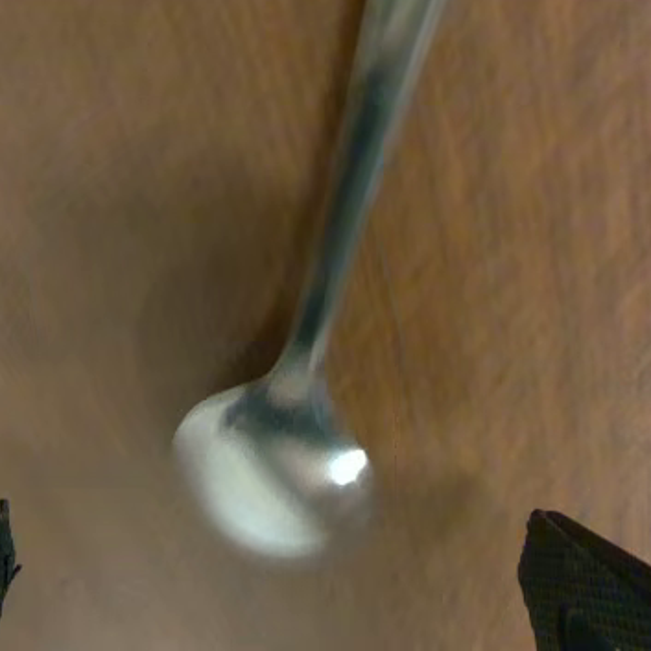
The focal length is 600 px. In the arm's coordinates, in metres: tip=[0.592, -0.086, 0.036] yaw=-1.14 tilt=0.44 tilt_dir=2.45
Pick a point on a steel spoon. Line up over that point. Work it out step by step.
Steel spoon: pixel (272, 460)
Spot straight below the gripper: (319, 416)
Error right in the picture: about -0.009 m
Error up in the picture: about -0.015 m
Picture right, in the arm's axes = (cos(yaw), sin(yaw)) = (cos(-1.14), sin(-1.14)) = (0.418, -0.909)
Picture up, in the arm's axes = (-sin(yaw), cos(yaw)) = (0.909, 0.418)
Move = error right * picture right + error up * picture up = -0.009 * (0.418, -0.909) + (-0.015) * (0.909, 0.418) = (-0.017, 0.002) m
Goal = tip + move = (0.592, -0.086) + (-0.017, 0.002) = (0.575, -0.084) m
Distance to move = sqrt((-0.017)^2 + 0.002^2) = 0.017 m
Lined up to begin with (within 0.02 m)? 0.017 < 0.02, so yes
